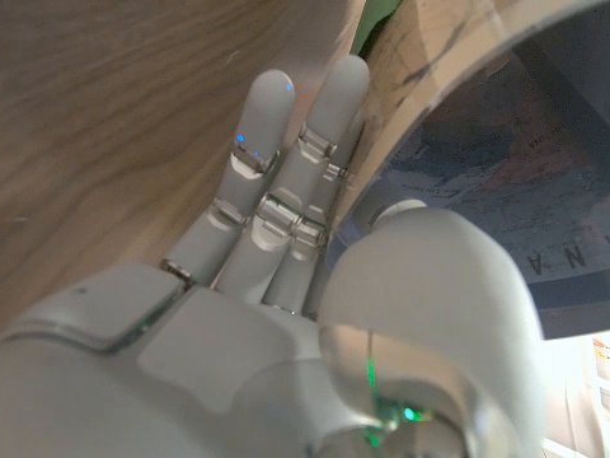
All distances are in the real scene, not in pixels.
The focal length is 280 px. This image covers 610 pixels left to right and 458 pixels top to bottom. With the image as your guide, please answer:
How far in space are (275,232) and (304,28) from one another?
272 millimetres

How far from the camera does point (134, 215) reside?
0.465 ft

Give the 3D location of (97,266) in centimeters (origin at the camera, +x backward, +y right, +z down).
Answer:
(-12.8, -9.3, 1.6)

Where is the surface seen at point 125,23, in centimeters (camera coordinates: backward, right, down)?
(-11.5, -7.0, -7.4)

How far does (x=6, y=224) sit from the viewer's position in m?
0.093

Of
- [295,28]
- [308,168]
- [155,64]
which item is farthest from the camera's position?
[295,28]

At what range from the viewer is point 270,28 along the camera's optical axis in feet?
0.734

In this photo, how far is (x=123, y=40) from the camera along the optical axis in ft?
0.381

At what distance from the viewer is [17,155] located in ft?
0.302

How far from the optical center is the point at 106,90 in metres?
0.114

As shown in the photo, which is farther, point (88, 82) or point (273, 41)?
point (273, 41)

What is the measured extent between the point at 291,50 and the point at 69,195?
231mm

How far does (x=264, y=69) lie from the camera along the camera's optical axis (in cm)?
23.2

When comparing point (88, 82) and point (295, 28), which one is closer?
point (88, 82)

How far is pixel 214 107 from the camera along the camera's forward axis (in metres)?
0.182

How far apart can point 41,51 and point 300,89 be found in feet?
0.867

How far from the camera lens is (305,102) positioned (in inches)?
13.84

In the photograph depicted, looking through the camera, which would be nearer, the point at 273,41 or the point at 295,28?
the point at 273,41

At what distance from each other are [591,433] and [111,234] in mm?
891

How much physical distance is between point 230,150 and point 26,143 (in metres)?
0.127

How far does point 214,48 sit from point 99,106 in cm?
8.1

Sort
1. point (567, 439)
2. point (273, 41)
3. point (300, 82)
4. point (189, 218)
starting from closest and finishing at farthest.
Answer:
point (189, 218) < point (273, 41) < point (300, 82) < point (567, 439)

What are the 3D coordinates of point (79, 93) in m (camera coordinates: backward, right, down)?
(-0.105, -0.081, -0.045)
